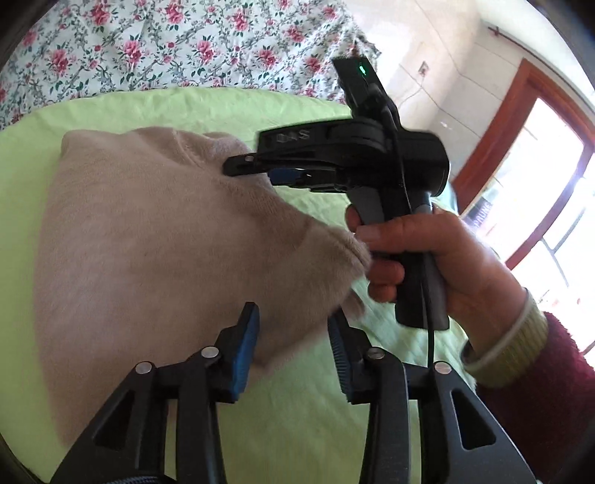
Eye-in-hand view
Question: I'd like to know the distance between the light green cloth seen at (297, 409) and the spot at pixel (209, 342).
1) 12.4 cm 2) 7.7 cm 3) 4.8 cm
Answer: 2

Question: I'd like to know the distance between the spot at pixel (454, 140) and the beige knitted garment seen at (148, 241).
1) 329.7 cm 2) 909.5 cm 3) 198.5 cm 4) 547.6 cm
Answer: 3

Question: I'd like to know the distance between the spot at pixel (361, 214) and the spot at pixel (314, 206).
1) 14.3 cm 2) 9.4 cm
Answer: 1

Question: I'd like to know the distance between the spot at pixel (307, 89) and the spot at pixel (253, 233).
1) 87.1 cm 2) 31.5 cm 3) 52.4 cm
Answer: 3

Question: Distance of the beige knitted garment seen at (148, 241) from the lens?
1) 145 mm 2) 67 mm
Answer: 1

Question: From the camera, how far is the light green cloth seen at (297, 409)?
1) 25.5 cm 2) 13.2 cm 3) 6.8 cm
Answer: 2

